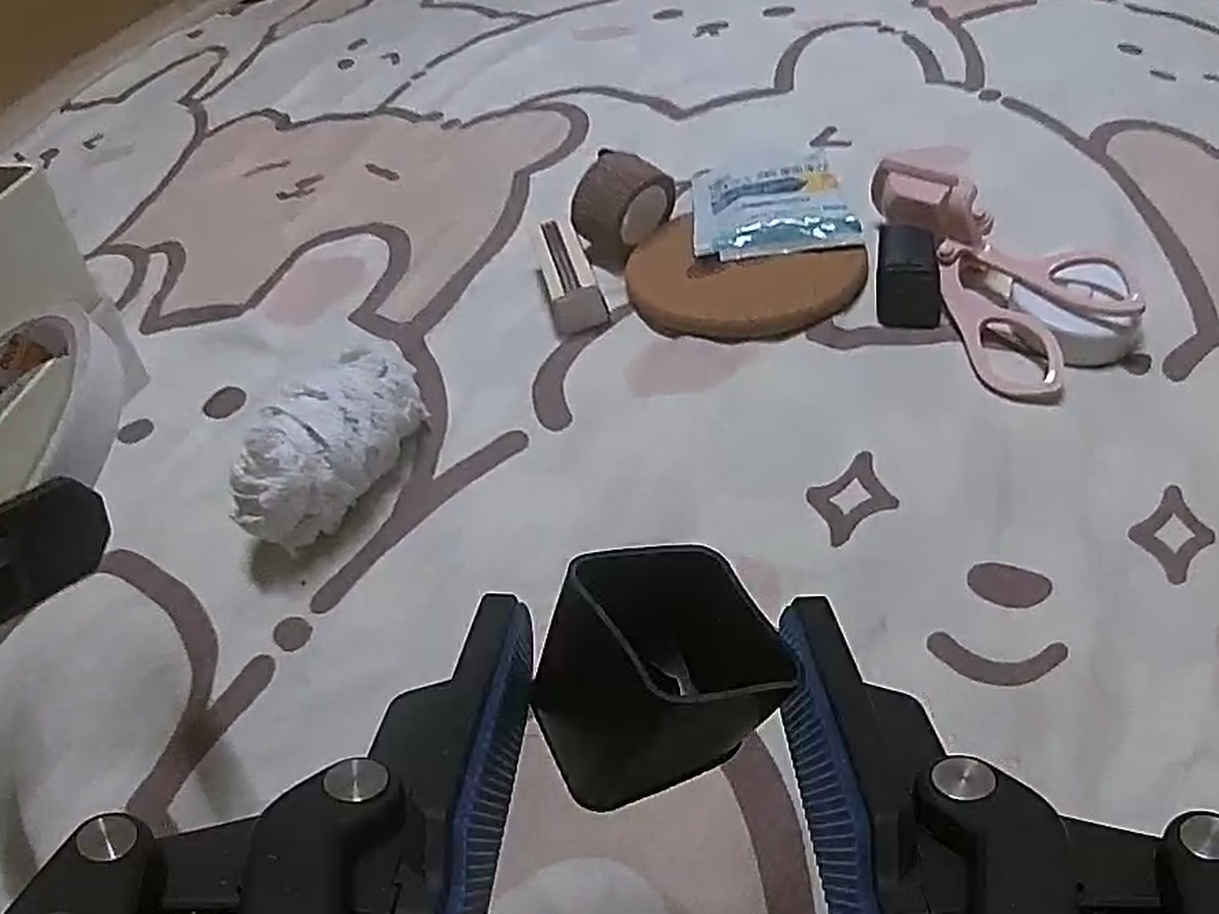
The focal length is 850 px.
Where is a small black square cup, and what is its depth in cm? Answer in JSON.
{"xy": [636, 640], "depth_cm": 10.4}
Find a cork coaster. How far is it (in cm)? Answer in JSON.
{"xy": [728, 300], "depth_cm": 31.2}
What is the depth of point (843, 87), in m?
0.456
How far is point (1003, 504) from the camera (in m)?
0.231
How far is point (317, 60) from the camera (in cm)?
63.5
